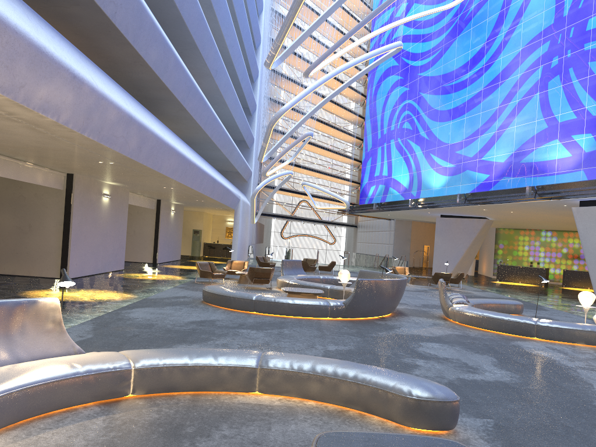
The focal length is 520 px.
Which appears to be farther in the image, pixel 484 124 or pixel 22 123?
pixel 484 124

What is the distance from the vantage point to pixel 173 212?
99.5 feet

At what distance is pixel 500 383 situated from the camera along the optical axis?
23.4 feet

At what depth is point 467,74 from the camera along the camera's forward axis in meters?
29.4

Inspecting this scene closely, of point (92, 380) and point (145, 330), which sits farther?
point (145, 330)

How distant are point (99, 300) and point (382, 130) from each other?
3078cm

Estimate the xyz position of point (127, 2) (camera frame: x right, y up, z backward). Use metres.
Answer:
(-3.54, 4.96, -10.73)

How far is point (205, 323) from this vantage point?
10287 millimetres

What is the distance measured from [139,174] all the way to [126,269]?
8.08 metres

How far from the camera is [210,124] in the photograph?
21.6 meters

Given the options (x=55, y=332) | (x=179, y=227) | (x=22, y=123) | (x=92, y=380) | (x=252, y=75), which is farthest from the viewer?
(x=252, y=75)

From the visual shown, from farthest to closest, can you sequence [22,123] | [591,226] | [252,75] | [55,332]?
[252,75]
[591,226]
[22,123]
[55,332]

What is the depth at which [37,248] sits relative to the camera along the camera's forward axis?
16.8 meters

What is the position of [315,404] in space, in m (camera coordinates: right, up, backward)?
(0.19, -1.79, -5.64)

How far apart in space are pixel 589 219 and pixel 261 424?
20.2m

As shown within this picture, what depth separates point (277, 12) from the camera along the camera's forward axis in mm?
46282

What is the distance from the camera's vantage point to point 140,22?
11654 mm

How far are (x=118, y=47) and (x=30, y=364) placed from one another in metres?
11.6

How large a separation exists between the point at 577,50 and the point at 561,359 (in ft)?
59.0

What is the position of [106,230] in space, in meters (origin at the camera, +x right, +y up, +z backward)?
(-7.36, 0.40, -19.85)

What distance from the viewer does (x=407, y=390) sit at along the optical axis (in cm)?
508

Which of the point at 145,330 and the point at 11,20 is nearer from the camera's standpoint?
the point at 11,20

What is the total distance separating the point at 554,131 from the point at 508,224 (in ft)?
46.4
